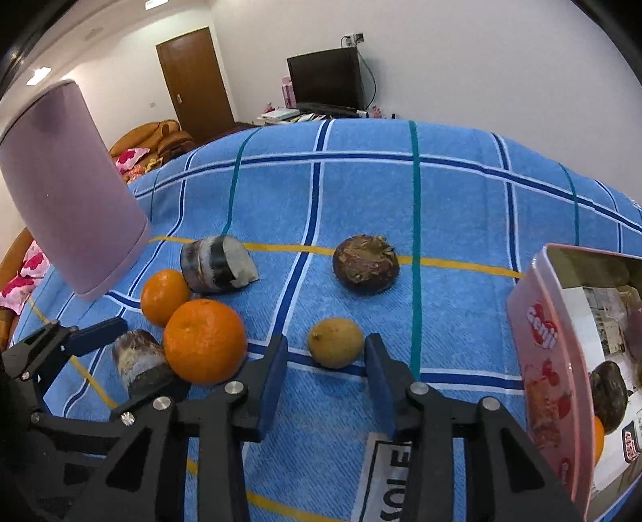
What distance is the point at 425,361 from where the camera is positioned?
4.35 inches

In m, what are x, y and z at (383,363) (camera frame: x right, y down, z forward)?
(0.024, 0.038, 0.085)

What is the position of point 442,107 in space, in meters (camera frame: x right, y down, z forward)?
(0.631, -0.822, 1.009)

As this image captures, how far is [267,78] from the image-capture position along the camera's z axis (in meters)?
2.201

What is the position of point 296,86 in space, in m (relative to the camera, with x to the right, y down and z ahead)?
(-0.203, -1.453, 1.674)

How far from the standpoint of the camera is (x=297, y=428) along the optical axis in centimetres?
9.7

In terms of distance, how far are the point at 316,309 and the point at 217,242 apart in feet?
0.244

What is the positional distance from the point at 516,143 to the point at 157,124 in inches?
161.40

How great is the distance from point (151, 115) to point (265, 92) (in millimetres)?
2091

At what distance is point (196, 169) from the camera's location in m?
0.230

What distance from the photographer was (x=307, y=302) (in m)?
0.148

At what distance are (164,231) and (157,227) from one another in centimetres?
2.7

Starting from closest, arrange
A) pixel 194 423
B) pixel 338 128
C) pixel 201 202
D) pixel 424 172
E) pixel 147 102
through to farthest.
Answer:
1. pixel 194 423
2. pixel 424 172
3. pixel 338 128
4. pixel 201 202
5. pixel 147 102

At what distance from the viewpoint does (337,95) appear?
1419 millimetres

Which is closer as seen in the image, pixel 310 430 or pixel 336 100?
pixel 310 430

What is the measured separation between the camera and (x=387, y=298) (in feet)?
0.470

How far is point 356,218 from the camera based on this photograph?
179 mm

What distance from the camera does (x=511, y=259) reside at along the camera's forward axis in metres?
0.143

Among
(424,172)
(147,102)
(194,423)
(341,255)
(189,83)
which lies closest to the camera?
(194,423)

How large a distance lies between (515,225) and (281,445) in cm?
21.0

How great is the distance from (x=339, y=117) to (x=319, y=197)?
157.5 cm

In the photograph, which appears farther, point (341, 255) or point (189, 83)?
point (189, 83)

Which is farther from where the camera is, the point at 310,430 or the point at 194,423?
the point at 310,430
